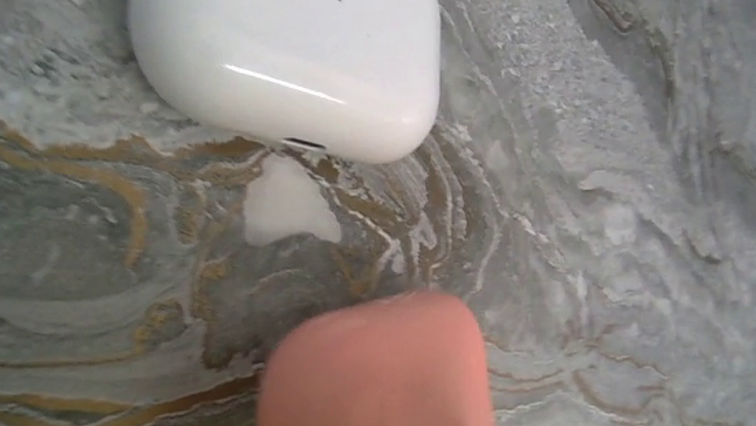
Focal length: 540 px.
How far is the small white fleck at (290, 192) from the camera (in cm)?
11.1
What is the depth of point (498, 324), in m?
0.144
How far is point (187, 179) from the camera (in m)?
0.093
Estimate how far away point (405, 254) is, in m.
0.125
